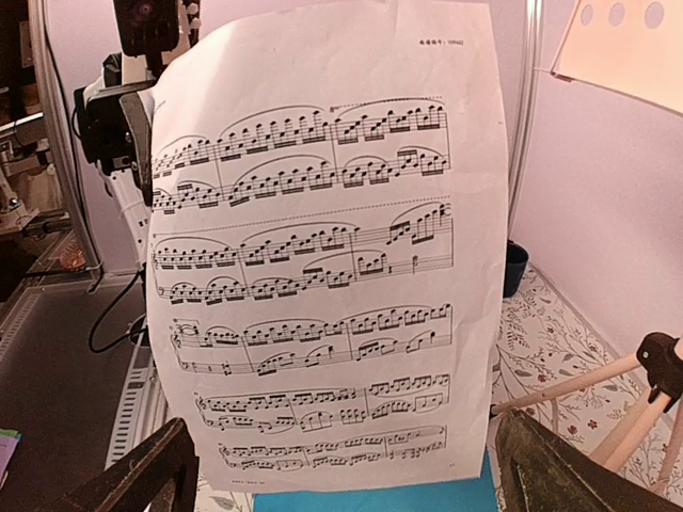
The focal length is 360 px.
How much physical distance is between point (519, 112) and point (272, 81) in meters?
0.805

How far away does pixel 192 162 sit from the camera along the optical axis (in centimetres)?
14.1

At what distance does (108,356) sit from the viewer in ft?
1.756

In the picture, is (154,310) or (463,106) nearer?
(463,106)

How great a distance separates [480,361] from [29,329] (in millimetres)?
855

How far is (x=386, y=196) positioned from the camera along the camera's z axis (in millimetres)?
142

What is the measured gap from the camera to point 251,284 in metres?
0.157

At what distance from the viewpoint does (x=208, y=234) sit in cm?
15.0

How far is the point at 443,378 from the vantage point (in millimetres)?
177

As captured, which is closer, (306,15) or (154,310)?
(306,15)

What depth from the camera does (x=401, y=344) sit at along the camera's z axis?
16.8cm

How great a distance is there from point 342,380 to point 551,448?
0.398 feet

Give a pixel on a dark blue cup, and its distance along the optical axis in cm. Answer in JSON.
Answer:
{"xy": [514, 268], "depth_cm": 64.1}

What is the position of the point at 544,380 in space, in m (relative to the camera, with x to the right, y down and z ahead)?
(0.324, 0.204, 0.501)

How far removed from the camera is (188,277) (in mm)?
157

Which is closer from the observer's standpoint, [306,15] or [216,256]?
[306,15]

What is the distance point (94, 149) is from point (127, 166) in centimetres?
2.9

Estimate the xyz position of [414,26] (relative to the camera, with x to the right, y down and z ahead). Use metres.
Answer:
(0.028, -0.090, 0.123)
